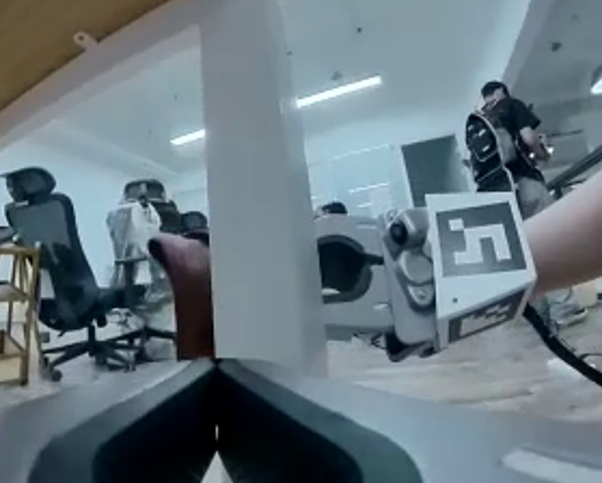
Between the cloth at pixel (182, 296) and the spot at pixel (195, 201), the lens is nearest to the cloth at pixel (182, 296).
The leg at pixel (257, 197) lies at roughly 0.6 ft from the camera.
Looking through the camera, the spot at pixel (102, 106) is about 14.0 ft away.
